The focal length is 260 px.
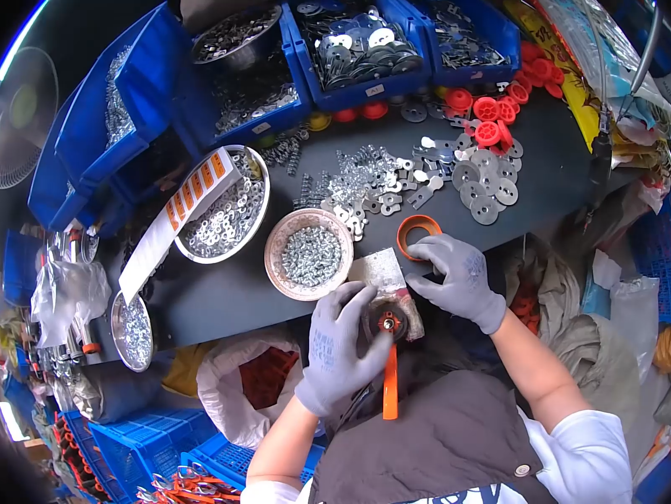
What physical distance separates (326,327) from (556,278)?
666mm

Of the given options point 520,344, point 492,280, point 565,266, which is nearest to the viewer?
point 520,344

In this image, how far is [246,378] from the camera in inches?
29.47

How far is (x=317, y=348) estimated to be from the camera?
279 millimetres

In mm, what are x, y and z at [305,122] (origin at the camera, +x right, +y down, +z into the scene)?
(-55, -226, 410)

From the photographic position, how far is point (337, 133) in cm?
40.6

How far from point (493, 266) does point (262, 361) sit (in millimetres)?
727

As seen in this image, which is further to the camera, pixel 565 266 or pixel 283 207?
pixel 565 266

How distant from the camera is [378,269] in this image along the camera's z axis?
0.36 metres

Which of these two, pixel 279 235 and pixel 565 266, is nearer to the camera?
pixel 279 235

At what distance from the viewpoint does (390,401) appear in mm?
267

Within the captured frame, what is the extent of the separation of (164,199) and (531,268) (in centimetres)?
87.6

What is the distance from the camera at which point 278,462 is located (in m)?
0.27

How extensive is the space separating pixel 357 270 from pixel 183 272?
326 millimetres

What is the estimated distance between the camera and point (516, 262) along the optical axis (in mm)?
543

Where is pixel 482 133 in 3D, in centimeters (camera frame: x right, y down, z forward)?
(24.6, -20.3, 35.0)

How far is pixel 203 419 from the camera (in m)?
0.88

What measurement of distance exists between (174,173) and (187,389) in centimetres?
90.7

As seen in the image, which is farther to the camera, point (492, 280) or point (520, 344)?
point (492, 280)

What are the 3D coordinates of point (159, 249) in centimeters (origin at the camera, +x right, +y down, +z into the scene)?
(-29.9, -0.5, 36.2)

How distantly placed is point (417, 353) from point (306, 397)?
26.0 cm

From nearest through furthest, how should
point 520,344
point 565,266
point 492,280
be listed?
1. point 520,344
2. point 492,280
3. point 565,266

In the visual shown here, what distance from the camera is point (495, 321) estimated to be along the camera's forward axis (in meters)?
0.28
